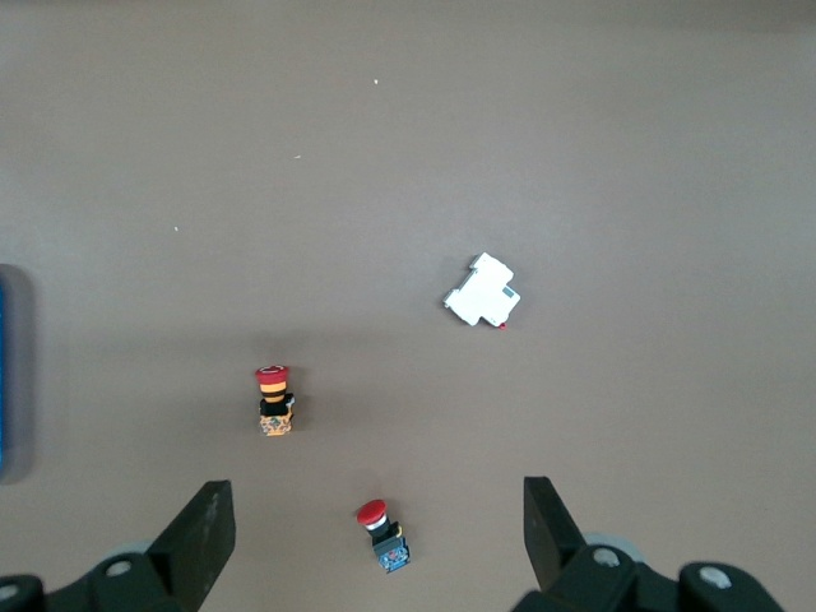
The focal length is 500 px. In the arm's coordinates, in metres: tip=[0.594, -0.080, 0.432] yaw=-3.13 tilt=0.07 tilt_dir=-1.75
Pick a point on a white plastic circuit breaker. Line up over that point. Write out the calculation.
White plastic circuit breaker: pixel (486, 298)
Spot straight below the gripper: (393, 342)
Offset right in the picture ≈ 0.106 m
Offset up in the picture ≈ 0.052 m
Picture right, in the arm's axes = (cos(yaw), sin(yaw)) = (cos(-3.13), sin(-3.13)) = (-1.000, -0.012)
Picture up, in the arm's axes = (-sin(yaw), cos(yaw)) = (0.012, -1.000)
Move = offset right × picture right + offset up × picture up = 0.106 × (-1.000, -0.012) + 0.052 × (0.012, -1.000) = (-0.105, -0.053) m
New position = tip + move = (0.594, -0.080) + (-0.105, -0.053) = (0.489, -0.133) m
Length of the move = √((-0.105)² + (-0.053)²) = 0.118 m
Lined up before moving (within 0.02 m)? 0.118 ≥ 0.02, so no
